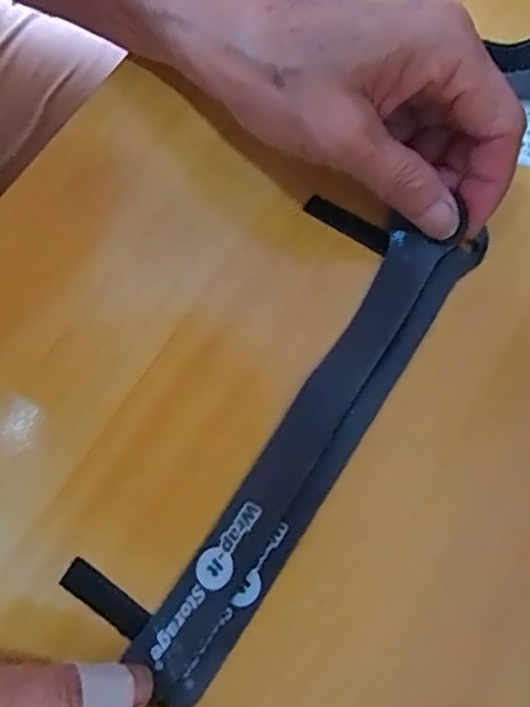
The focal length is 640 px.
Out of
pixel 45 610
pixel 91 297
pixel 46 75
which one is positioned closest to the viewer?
pixel 45 610

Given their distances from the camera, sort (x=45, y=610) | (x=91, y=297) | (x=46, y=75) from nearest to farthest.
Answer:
(x=45, y=610), (x=91, y=297), (x=46, y=75)

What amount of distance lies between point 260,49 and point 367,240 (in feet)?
0.272

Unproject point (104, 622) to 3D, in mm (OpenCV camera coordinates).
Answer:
(-53, 89, 214)

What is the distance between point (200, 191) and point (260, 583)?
0.151 m

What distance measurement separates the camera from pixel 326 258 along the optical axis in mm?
249

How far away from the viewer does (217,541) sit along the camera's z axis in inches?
8.53

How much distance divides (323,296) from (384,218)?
39 millimetres

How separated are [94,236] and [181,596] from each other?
0.140 m

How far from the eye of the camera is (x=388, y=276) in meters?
0.242

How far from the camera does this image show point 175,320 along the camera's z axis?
248mm

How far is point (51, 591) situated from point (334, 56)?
198 millimetres

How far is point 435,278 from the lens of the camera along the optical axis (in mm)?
240

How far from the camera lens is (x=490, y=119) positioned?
20.7cm

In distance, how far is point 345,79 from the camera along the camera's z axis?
0.200m

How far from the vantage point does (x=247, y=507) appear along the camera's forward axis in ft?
0.712

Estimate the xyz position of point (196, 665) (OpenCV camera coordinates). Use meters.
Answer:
(-0.022, 0.099, 0.208)

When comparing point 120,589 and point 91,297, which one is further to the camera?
point 91,297

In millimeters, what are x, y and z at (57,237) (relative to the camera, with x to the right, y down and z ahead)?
(-84, -47, 255)

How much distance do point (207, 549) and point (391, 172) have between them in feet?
0.464

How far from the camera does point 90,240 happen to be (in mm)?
255

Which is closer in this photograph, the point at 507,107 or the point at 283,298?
the point at 507,107

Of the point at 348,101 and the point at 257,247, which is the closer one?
the point at 348,101
